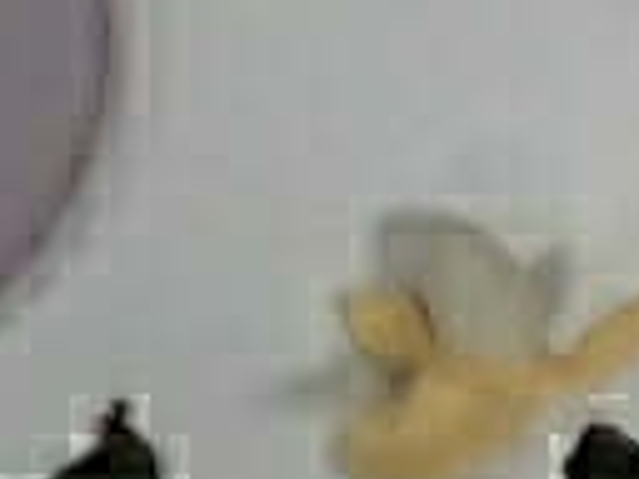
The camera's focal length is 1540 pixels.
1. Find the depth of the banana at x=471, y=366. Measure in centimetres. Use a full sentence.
The camera sees the banana at x=471, y=366 at a depth of 54.5 cm.
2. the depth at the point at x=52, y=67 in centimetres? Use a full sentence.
Seen from the camera, the point at x=52, y=67 lies at a depth of 51.7 cm.
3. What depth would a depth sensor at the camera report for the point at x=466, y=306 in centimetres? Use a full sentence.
The camera sees the point at x=466, y=306 at a depth of 54.5 cm.
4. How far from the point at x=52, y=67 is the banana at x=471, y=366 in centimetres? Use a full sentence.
In the real scene, the banana at x=471, y=366 and the point at x=52, y=67 are separated by 17.7 cm, point to point.
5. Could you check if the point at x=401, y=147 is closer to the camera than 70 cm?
yes
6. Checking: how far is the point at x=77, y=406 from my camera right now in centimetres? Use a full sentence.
The camera's distance to the point at x=77, y=406 comes out to 52.3 cm.
